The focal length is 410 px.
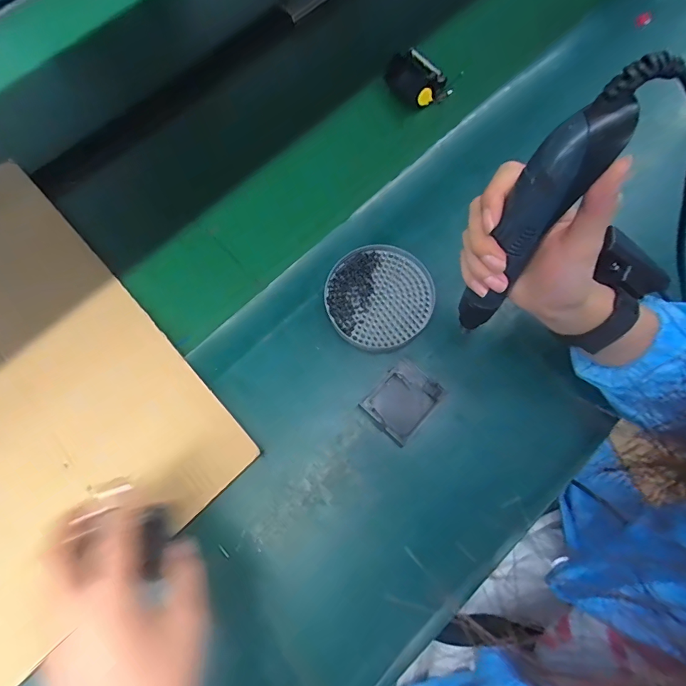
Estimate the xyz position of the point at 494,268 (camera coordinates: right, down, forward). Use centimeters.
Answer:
(11.0, -5.4, 29.8)

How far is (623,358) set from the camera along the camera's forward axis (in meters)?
0.368

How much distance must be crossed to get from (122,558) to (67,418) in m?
0.212

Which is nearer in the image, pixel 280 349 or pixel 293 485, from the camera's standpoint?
pixel 293 485

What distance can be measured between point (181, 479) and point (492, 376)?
0.332m

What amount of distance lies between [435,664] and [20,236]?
2.305ft

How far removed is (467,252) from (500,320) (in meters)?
0.147

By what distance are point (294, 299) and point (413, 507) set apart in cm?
25.0

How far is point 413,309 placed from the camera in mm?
436

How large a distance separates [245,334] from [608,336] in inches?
13.62

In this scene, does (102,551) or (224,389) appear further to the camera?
(224,389)

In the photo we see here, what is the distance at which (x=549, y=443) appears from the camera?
1.334ft

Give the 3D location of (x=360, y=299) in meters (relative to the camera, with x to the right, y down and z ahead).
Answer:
(0.019, -0.046, 0.440)

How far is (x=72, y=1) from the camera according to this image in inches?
25.38

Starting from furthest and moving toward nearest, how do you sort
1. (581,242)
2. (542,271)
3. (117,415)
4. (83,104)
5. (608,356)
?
1. (83,104)
2. (117,415)
3. (608,356)
4. (542,271)
5. (581,242)

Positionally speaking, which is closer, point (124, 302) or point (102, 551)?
point (102, 551)

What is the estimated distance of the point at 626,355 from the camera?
1.199ft

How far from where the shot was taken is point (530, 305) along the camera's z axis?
0.343m

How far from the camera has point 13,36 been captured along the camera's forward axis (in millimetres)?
635

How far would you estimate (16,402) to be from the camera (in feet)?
1.406

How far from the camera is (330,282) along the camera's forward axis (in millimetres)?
446

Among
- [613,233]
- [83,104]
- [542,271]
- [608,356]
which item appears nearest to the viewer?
[542,271]

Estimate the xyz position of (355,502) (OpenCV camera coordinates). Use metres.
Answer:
(0.012, 0.155, 0.400)
